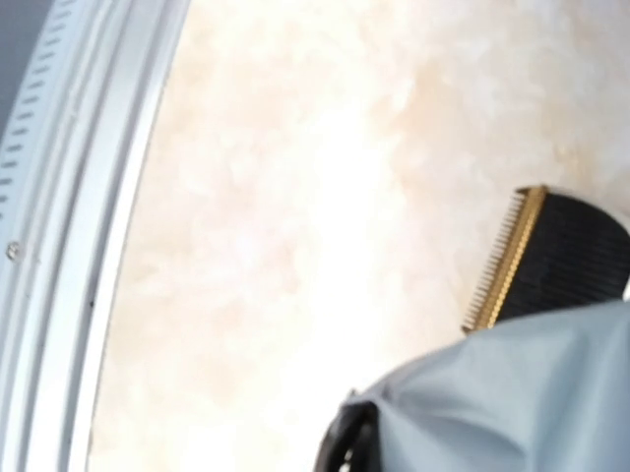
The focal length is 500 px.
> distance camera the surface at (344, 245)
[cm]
about 17.4 cm
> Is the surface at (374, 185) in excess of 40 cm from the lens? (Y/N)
N
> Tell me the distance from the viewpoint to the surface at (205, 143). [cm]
about 21.4 cm
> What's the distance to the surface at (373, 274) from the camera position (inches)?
about 6.5 in
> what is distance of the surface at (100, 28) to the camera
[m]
about 0.274 m
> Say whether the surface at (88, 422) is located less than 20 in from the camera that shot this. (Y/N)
Y
